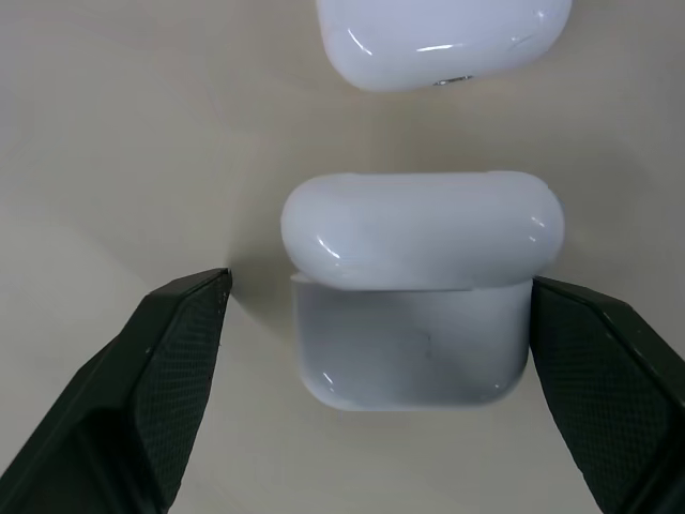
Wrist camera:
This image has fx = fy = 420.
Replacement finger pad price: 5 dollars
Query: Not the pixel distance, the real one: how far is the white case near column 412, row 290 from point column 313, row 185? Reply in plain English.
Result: Just about 27 millimeters.
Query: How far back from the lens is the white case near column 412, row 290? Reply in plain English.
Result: Estimated at 79 millimeters.
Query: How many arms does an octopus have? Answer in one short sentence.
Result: An octopus has eight arms.
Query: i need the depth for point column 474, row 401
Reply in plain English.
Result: Its depth is about 86 millimeters.
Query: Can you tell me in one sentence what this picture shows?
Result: Two black gripper fingers are positioned on either side of a glossy white case with rounded edges, with another glossy white object partly visible at the top.
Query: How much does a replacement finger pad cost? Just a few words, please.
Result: 5 dollars
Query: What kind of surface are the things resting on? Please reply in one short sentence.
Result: They are on a plain, smooth, light greyish-beige surface.
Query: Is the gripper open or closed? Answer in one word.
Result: Open
